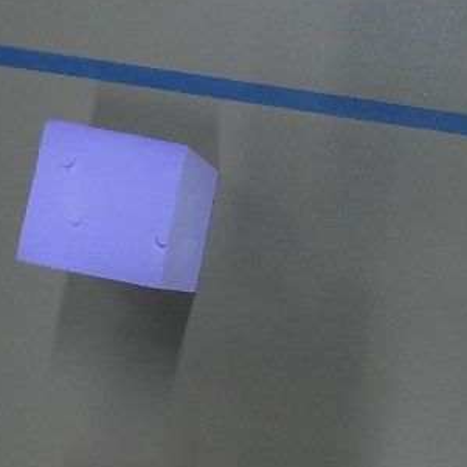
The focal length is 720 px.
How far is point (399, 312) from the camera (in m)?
0.344
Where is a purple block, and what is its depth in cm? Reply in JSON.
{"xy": [121, 202], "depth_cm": 29.1}
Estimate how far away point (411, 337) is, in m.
0.343
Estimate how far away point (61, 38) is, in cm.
35.9
